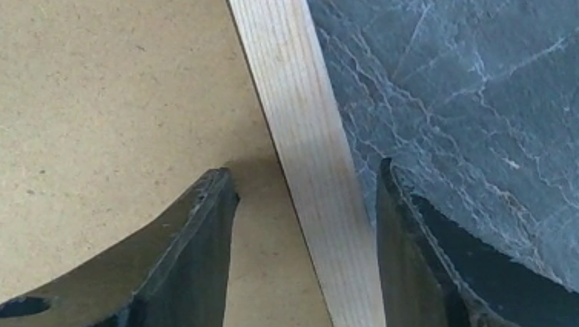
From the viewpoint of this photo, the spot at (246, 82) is 151mm away.
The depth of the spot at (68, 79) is 146mm.
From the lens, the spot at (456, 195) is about 171mm away.
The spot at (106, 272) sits 89mm from the camera.
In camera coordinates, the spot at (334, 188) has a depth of 158mm.
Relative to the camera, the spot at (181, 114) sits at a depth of 152mm.
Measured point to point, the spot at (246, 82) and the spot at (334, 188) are 32mm apart.
